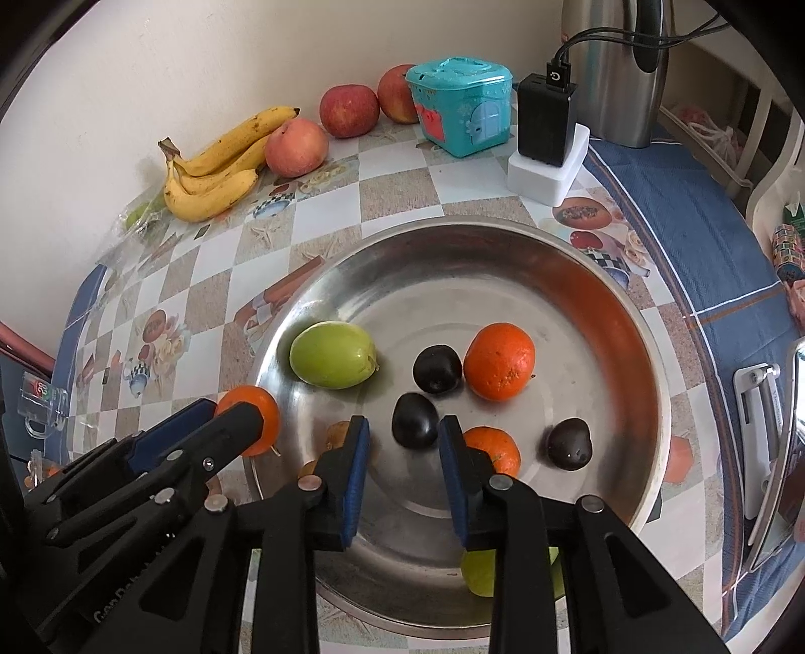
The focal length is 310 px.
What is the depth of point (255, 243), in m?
0.261
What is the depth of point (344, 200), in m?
0.253
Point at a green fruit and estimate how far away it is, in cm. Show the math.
Pixel: (333, 355)
Edges: (333, 320), (333, 390)
Size in pixels = 390 − 320 = 70 px
True size ≈ 3.8 cm
Distance from the camera = focal length × true size / size in pixels = 310 × 3.8 / 70 = 16.8 cm
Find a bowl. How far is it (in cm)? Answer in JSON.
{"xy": [554, 281], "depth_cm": 16.5}
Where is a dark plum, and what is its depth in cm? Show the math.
Pixel: (414, 419)
Edges: (411, 449), (420, 394)
Size in pixels = √((420 − 411)² + (449 − 394)²) = 56 px
True size ≈ 2.8 cm
Distance from the camera = focal length × true size / size in pixels = 310 × 2.8 / 56 = 15.5 cm
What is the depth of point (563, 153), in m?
0.168
